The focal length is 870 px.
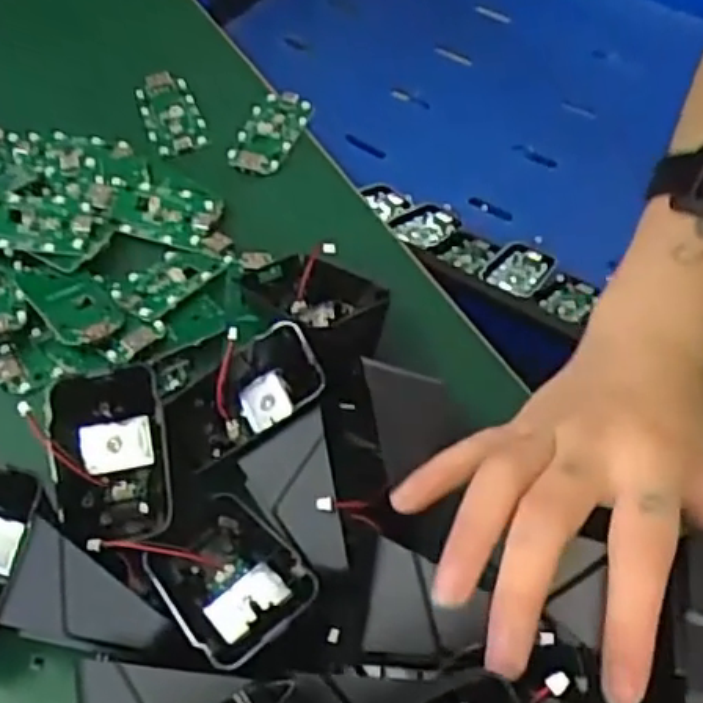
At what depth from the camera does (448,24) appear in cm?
89.9

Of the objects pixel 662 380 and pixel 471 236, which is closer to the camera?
pixel 662 380

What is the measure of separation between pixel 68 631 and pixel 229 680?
0.205ft

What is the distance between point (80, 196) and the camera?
447mm

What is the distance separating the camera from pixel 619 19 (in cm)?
87.3

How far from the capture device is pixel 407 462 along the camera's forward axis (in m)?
0.33

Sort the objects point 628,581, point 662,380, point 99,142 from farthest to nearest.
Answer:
point 99,142
point 662,380
point 628,581

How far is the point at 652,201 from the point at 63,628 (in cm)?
29.5

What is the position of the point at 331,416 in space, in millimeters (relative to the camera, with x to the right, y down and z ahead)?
(-8, 28, 373)

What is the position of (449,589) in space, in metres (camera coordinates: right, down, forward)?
(0.031, 0.075, 0.277)

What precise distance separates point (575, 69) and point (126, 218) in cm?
58.4

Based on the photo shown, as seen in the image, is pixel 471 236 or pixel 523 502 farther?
pixel 471 236

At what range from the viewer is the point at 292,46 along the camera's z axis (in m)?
0.93

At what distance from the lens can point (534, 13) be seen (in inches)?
35.35

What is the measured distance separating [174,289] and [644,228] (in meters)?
0.22

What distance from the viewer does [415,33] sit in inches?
35.40

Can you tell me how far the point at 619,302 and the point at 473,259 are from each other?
339 mm

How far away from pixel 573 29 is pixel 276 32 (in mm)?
311

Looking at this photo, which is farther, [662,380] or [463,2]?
[463,2]

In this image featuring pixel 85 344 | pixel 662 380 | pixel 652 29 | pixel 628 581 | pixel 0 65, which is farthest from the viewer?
pixel 652 29

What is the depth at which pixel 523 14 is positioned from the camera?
0.90m

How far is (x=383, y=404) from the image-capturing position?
0.34 meters

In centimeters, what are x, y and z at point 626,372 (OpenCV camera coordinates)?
(11.2, 0.9, 35.3)
